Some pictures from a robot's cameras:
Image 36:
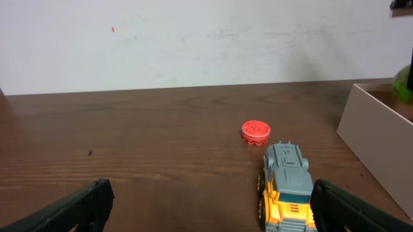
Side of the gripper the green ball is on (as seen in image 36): right
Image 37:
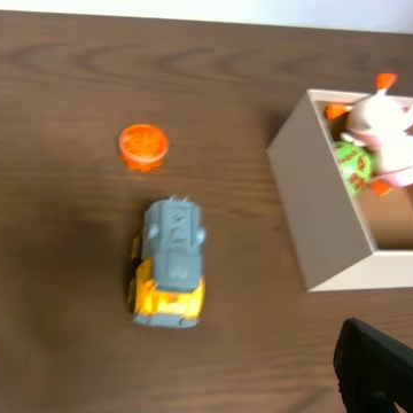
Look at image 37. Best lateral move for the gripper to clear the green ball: left.
